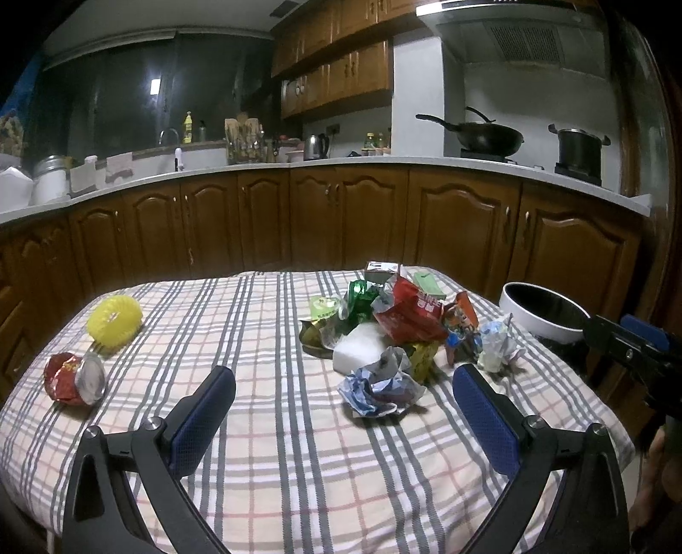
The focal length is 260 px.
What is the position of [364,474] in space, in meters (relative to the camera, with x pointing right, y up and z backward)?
(0.014, -0.138, -0.170)

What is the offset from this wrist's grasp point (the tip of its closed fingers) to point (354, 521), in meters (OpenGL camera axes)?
(0.007, -0.120, -0.002)

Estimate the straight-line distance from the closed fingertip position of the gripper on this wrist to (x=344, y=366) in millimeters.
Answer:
154

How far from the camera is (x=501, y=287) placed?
822 mm

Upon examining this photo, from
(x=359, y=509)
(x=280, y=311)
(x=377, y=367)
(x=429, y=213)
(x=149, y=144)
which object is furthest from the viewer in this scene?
(x=149, y=144)

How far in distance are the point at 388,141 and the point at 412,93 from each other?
470mm

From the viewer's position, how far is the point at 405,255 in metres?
1.100

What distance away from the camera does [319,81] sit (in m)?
1.431

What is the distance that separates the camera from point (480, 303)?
1.366ft

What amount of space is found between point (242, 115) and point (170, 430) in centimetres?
205.4

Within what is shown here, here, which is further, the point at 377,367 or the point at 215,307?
the point at 215,307

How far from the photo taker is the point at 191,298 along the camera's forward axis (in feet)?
1.431

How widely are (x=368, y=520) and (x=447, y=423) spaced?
0.119 metres

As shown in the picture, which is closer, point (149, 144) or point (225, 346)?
point (225, 346)

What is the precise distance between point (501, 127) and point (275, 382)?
1.135 meters

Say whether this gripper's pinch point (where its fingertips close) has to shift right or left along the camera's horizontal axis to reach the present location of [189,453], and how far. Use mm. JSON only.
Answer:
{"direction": "left", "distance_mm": 48}

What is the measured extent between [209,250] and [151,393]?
1291 millimetres

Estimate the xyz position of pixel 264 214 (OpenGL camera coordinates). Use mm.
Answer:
(-487, 482, -1505)

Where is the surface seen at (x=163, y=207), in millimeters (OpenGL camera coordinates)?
(-935, 446, -1080)

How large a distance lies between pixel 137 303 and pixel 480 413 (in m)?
0.457

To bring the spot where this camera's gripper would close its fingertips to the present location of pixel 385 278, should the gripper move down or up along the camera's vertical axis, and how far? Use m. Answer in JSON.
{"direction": "up", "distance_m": 0.055}

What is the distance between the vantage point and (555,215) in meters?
0.617

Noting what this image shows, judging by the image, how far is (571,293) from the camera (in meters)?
0.641

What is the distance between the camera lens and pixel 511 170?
0.658 metres

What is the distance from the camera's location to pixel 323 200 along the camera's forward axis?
136.7cm

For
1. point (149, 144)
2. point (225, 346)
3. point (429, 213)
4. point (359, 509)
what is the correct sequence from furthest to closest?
1. point (149, 144)
2. point (429, 213)
3. point (225, 346)
4. point (359, 509)

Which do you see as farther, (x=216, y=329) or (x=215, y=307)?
(x=215, y=307)
